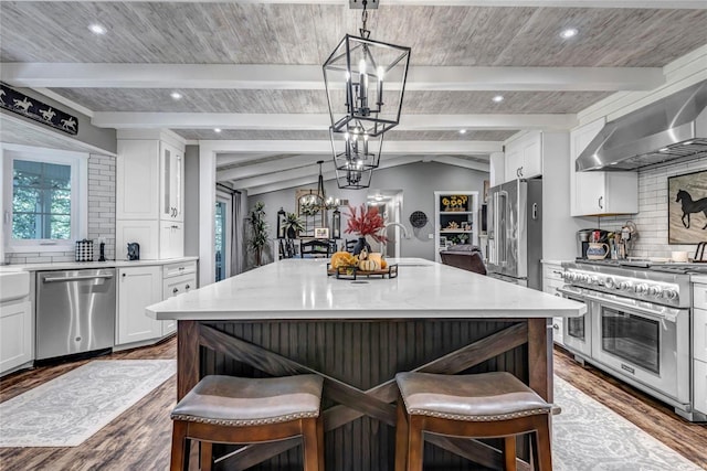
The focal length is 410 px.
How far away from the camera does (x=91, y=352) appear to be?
4078 mm

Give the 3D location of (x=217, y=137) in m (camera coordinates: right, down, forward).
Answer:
(-1.88, -1.36, 5.68)

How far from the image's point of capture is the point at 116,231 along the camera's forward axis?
488 centimetres

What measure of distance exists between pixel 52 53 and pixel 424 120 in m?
3.51

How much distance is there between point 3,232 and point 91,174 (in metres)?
1.06

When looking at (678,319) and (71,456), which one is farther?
(678,319)

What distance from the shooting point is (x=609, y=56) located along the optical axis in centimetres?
319

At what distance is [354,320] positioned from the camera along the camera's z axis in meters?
1.52

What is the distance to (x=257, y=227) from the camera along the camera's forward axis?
1051 cm

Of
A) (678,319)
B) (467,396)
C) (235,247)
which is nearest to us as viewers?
(467,396)

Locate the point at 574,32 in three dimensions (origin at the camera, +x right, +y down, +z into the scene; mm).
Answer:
(1506, -1382, 2799)

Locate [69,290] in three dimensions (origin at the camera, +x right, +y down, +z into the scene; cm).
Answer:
(-268, 52, 387)

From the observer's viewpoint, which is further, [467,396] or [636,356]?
[636,356]

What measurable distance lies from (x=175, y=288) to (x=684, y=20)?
5.24 m

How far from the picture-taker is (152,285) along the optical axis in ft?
14.7

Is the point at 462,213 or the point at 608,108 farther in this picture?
the point at 462,213

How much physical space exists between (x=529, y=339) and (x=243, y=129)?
13.8 ft

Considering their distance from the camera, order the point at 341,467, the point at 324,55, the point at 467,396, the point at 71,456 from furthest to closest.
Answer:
the point at 324,55
the point at 71,456
the point at 341,467
the point at 467,396

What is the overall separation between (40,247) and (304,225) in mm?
6866

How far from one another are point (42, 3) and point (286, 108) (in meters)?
2.33

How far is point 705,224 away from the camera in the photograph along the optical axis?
325 cm

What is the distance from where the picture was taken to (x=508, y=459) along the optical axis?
152cm

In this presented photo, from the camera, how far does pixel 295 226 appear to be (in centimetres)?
1033
